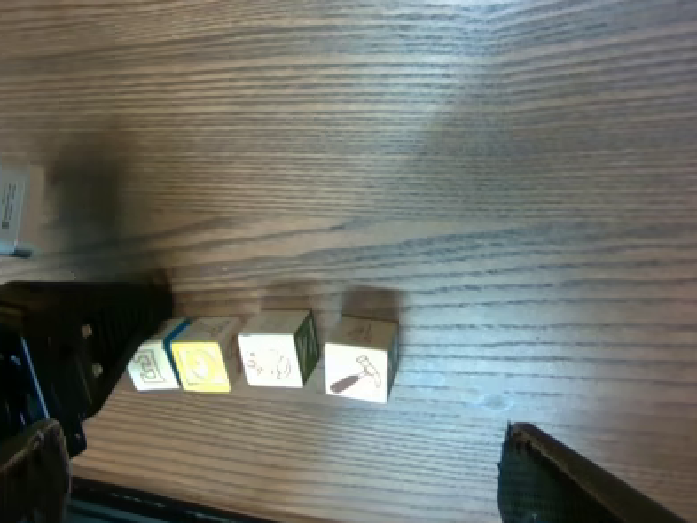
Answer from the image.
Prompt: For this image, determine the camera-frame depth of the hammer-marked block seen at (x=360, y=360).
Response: It's roughly 10.8 inches from the lens.

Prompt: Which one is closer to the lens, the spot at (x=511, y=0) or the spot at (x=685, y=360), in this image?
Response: It looks like the spot at (x=511, y=0) is nearer.

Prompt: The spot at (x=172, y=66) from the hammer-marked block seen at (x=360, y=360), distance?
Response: Just about 6.7 inches.

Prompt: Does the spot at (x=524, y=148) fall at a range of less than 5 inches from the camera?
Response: No.

